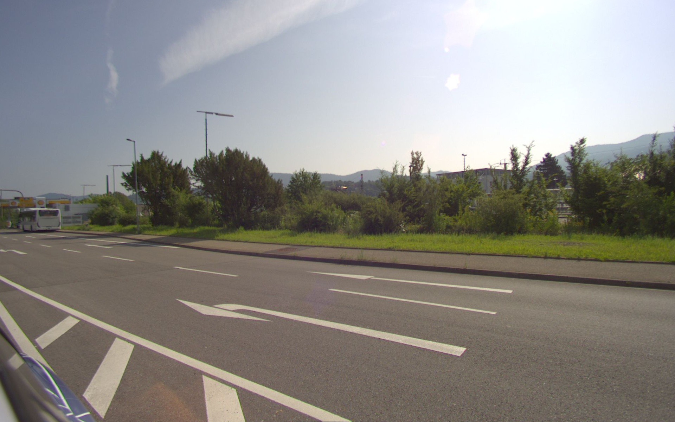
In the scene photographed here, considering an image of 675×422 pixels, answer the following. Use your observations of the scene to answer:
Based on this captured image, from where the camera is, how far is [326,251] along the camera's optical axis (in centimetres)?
1319

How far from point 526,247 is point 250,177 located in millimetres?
17102

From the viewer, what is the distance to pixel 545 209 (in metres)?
16.7

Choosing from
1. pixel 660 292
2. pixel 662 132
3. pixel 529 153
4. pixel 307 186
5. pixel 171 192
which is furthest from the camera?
pixel 307 186

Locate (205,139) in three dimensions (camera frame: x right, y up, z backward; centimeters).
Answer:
(-1131, 608, -3132)

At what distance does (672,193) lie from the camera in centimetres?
1388

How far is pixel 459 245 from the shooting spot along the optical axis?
38.5 feet

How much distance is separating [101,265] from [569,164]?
19563 millimetres

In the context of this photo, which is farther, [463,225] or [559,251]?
[463,225]

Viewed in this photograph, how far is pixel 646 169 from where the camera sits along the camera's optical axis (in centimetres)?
1573

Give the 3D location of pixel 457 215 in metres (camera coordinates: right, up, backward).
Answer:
(6.94, -0.29, -19.50)

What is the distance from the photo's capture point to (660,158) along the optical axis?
47.1ft

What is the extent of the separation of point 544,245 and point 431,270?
14.9 ft

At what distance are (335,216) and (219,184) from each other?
8.83 m

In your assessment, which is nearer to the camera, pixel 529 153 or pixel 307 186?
pixel 529 153

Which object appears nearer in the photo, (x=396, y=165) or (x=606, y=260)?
(x=606, y=260)

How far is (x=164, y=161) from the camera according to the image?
37.2m

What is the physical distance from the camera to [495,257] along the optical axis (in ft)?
32.7

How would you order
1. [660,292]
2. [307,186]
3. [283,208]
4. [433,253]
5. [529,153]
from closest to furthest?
1. [660,292]
2. [433,253]
3. [529,153]
4. [283,208]
5. [307,186]

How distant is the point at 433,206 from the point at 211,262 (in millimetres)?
10834

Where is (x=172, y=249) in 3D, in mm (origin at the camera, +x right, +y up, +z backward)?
(-8316, -2010, -18206)

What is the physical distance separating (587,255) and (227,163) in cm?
2114

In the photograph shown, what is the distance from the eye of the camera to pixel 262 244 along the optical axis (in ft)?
54.6
